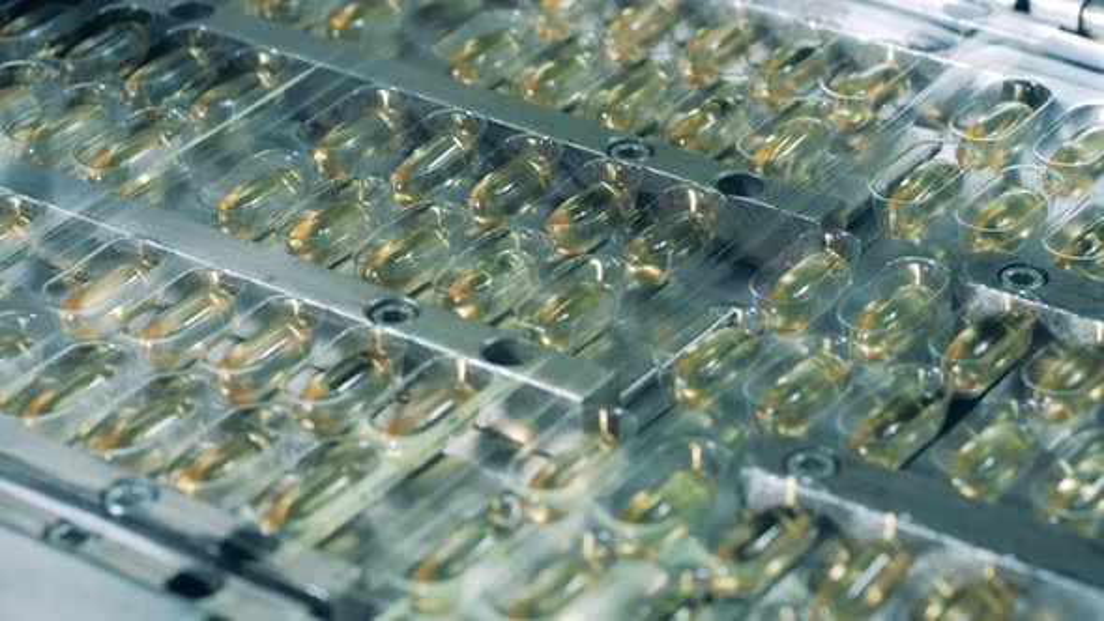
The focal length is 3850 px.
the amber oil-filled capsule at pixel 143,418 est. width	11 mm.
the amber oil-filled capsule at pixel 143,418 size along longest axis	23 mm.
